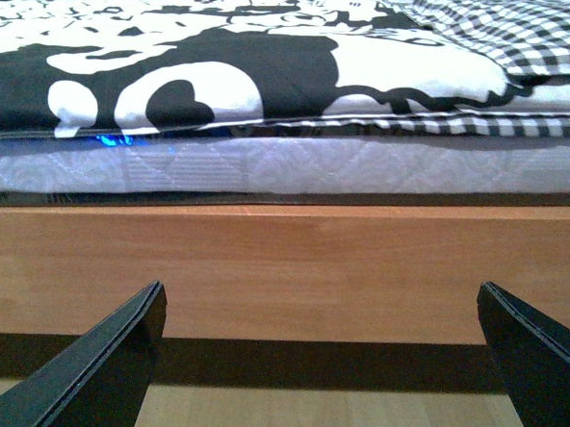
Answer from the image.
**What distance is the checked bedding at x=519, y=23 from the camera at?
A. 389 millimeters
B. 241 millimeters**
A.

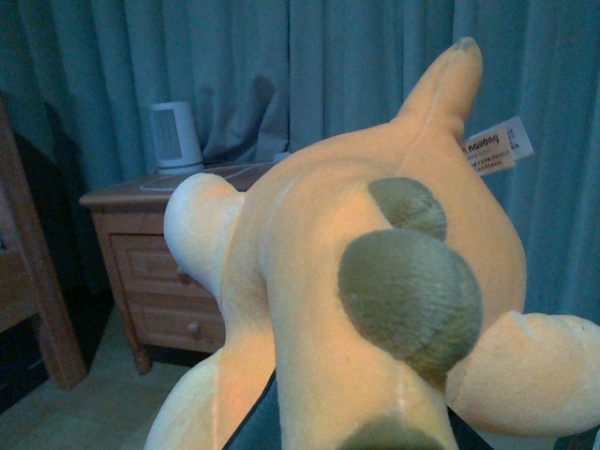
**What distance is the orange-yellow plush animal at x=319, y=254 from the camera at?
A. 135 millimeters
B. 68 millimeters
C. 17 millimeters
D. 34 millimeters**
B.

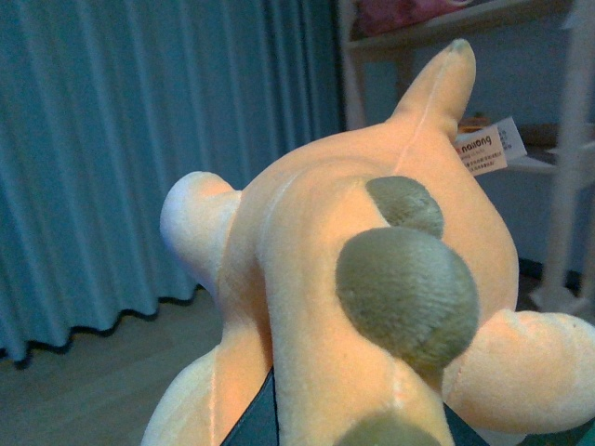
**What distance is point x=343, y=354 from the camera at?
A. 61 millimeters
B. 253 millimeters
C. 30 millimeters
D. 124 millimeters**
A.

